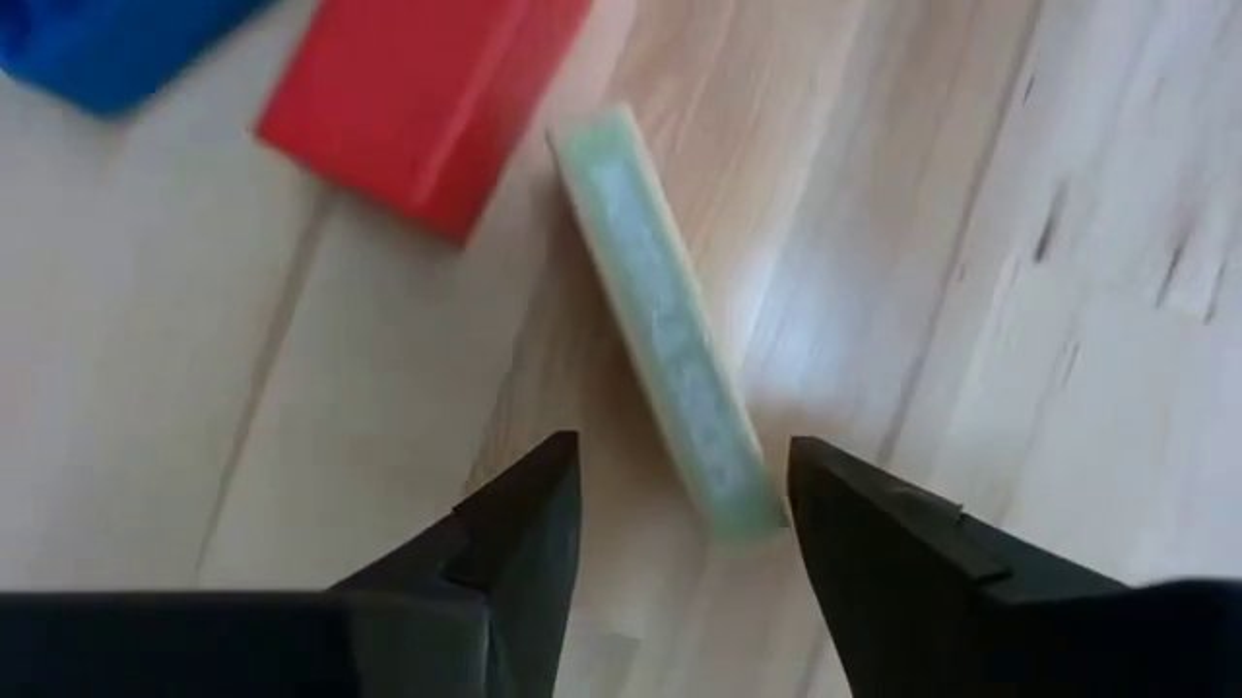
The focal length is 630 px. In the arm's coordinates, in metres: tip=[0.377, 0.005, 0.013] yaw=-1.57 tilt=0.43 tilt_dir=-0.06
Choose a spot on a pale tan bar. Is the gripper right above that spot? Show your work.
Pale tan bar: pixel (668, 318)
Going straight down, the gripper lands at: (689, 460)
Error right in the picture: about -0.004 m
Error up in the picture: about 0.024 m
Picture right, in the arm's axes = (cos(yaw), sin(yaw)) = (cos(-1.57), sin(-1.57)) = (0.001, -1.000)
Picture up, in the arm's axes = (-sin(yaw), cos(yaw)) = (1.000, 0.001)
Move = error right * picture right + error up * picture up = -0.004 * (0.001, -1.000) + 0.024 * (1.000, 0.001) = (0.024, 0.004) m
New position = tip + move = (0.377, 0.005) + (0.024, 0.004) = (0.401, 0.009) m
Length of the move = sqrt(0.024^2 + 0.004^2) = 0.024 m
Lined up (within 0.02 m)? 0.024 >= 0.02, so no
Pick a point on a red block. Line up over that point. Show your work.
Red block: pixel (429, 88)
Going straight down, the gripper lands at: (689, 460)
Error right in the picture: about -0.041 m
Error up in the picture: about 0.058 m
Picture right, in the arm's axes = (cos(yaw), sin(yaw)) = (cos(-1.57), sin(-1.57)) = (0.001, -1.000)
Picture up, in the arm's axes = (-sin(yaw), cos(yaw)) = (1.000, 0.001)
Move = error right * picture right + error up * picture up = -0.041 * (0.001, -1.000) + 0.058 * (1.000, 0.001) = (0.058, 0.041) m
New position = tip + move = (0.377, 0.005) + (0.058, 0.041) = (0.435, 0.046) m
Length of the move = sqrt(0.058^2 + 0.041^2) = 0.071 m
Lined up already (within 0.02 m)? 0.071 >= 0.02, so no
